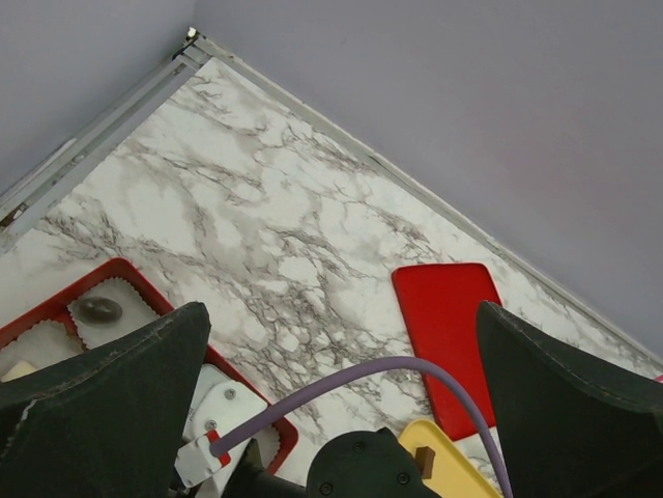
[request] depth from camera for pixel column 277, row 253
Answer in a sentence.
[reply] Measured from the camera, pixel column 277, row 253 is 58.5 cm away.
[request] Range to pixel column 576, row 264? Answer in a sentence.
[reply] From where the picture was taken, pixel column 576, row 264 is about 80.2 cm away.
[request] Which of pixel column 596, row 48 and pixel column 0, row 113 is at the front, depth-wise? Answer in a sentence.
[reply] In the comparison between pixel column 596, row 48 and pixel column 0, row 113, the closer to the camera is pixel column 0, row 113.
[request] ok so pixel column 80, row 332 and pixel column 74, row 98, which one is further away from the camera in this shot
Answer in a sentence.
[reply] Of pixel column 80, row 332 and pixel column 74, row 98, the one with the larger depth is pixel column 74, row 98.
